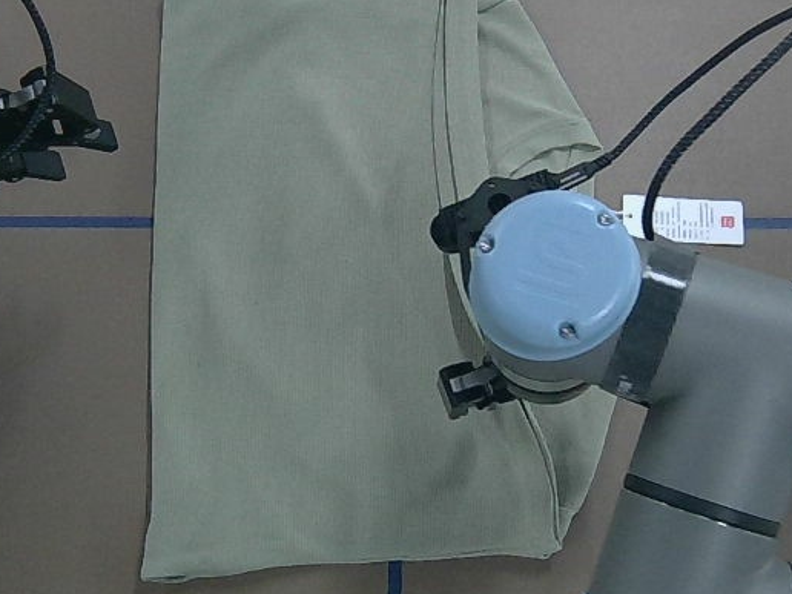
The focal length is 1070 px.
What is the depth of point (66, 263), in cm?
88.7
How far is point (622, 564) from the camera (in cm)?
49.6
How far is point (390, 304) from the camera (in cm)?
86.2
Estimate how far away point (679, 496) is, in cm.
48.5
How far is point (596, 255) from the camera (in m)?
0.476
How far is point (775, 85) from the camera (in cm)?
94.8
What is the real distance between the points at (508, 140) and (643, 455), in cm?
48.1
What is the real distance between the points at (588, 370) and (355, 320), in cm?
37.2
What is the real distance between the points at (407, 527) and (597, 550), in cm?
14.4
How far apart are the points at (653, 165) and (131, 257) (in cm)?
45.0
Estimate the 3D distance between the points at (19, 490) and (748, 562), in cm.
56.5
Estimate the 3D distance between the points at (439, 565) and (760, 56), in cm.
54.3
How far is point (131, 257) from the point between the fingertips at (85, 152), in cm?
12.8
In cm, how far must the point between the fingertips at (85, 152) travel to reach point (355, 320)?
23.8
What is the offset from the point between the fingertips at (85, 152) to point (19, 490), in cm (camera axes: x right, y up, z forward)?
-6.3, -25.0, 4.0
